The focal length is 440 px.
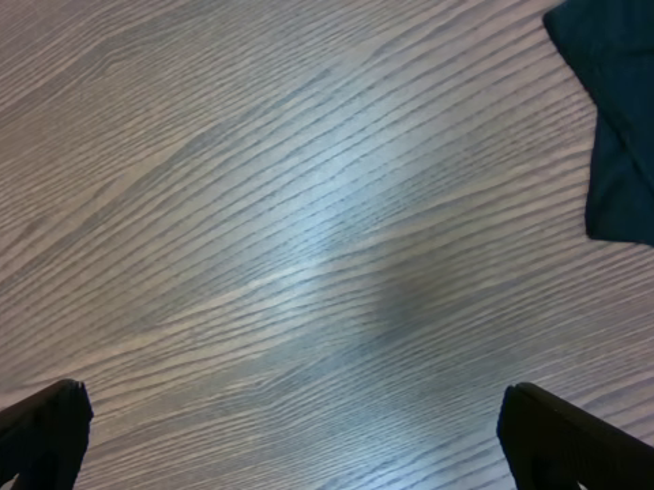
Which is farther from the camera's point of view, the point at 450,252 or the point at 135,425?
the point at 135,425

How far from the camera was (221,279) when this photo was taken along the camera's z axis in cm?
33.9

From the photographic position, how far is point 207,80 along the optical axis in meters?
0.330

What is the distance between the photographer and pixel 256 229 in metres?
0.334

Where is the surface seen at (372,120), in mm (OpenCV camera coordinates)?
(32, -90, 322)

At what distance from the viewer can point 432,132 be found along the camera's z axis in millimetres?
319

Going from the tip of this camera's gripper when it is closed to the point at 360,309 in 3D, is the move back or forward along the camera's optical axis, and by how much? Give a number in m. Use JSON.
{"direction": "forward", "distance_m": 0.236}

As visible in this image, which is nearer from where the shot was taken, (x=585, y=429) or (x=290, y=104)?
(x=585, y=429)

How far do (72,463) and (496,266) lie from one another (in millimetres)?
292

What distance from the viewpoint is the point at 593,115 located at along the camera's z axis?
0.310 meters

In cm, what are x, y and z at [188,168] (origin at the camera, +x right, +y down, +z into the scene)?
(-10.7, -6.0, 33.5)

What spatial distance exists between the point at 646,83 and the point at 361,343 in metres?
0.254

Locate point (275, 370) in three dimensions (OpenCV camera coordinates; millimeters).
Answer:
(-40, 97, 339)

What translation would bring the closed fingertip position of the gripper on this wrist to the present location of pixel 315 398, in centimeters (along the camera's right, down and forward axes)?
(-0.2, 8.3, 24.3)

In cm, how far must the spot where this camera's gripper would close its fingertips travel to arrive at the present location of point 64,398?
4.6

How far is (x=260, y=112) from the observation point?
32.8 centimetres

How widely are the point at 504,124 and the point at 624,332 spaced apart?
0.165 m

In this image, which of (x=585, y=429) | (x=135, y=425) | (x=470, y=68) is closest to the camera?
(x=585, y=429)

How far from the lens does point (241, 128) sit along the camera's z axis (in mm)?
330

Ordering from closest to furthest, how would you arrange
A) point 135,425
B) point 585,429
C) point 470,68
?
point 585,429, point 470,68, point 135,425

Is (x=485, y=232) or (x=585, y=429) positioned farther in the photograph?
(x=485, y=232)

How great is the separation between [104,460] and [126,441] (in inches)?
1.08

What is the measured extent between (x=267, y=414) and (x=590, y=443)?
30.3 cm

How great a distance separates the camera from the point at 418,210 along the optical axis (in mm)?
323

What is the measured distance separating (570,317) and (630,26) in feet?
0.633

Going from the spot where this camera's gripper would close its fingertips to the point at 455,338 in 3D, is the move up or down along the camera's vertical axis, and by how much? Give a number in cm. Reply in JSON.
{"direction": "down", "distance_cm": 3.3}

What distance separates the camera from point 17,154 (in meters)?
0.346
